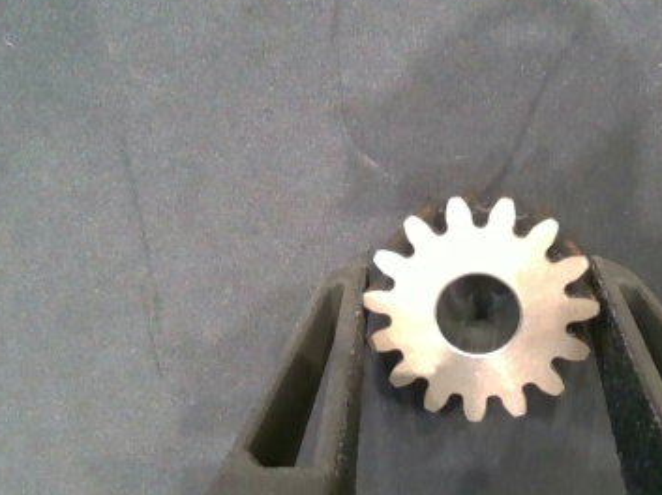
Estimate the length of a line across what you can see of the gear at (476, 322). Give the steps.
Actual span ~ 3.8 cm
Edges: (459, 392), (507, 199)
Span in pixels = sqrt((507 - 459)**2 + (392 - 199)**2) = 199 px
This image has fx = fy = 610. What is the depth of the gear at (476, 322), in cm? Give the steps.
Distance from the camera = focal length * actual span / span in pixels = 610 * 3.8 / 199 = 11.6 cm
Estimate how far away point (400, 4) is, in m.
0.117
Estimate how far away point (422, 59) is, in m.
0.120
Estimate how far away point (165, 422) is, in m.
0.154
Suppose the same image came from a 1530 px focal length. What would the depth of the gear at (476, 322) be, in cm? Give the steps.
Distance from the camera = focal length * actual span / span in pixels = 1530 * 3.8 / 199 = 29.2 cm
